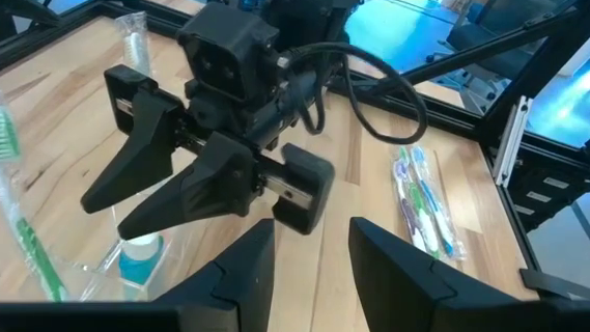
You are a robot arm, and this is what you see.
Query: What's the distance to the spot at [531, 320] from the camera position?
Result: 40 mm.
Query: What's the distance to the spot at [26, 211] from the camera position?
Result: 302 mm.
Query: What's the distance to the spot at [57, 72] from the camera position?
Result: 444 mm.
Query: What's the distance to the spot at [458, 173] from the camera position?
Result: 539 mm.
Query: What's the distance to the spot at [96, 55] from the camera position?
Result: 493 mm.
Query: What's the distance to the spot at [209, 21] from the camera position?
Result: 190 mm.
